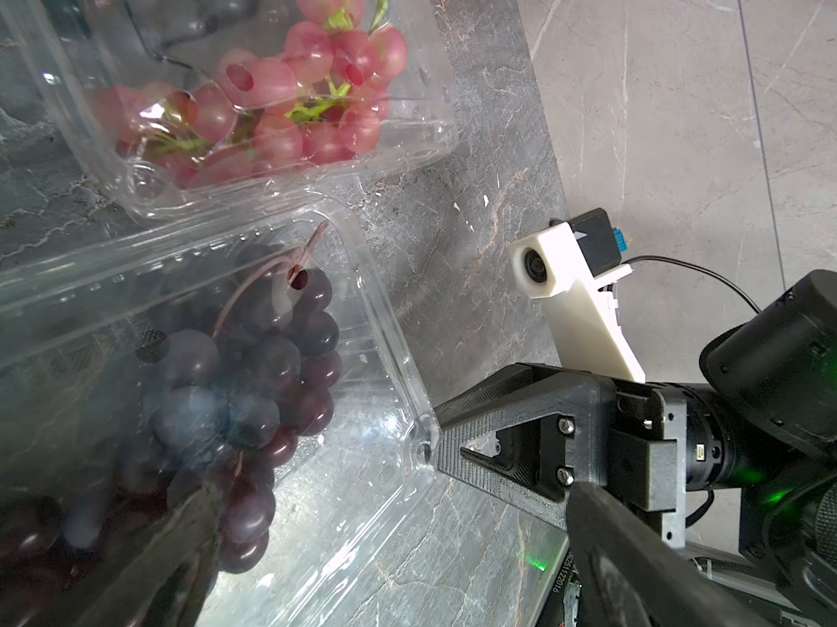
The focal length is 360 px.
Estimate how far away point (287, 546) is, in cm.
17.8
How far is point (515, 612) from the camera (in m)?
0.30
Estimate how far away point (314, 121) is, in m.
0.15
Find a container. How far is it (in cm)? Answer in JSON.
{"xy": [208, 99], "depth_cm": 13.6}
